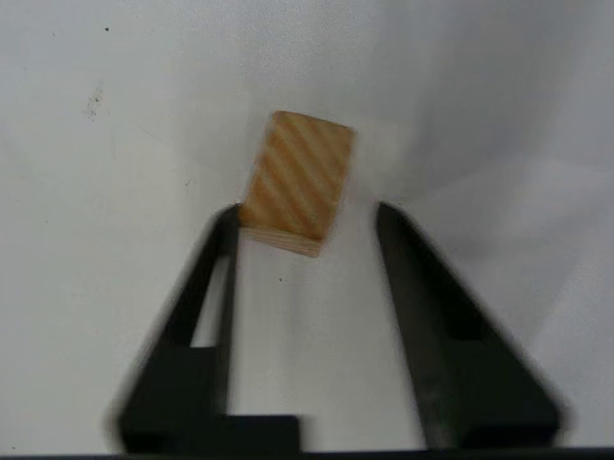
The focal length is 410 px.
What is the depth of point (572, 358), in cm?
14.3
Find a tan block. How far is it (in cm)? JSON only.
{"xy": [289, 206], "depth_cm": 10.6}
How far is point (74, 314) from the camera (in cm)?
19.0
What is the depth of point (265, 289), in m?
0.16
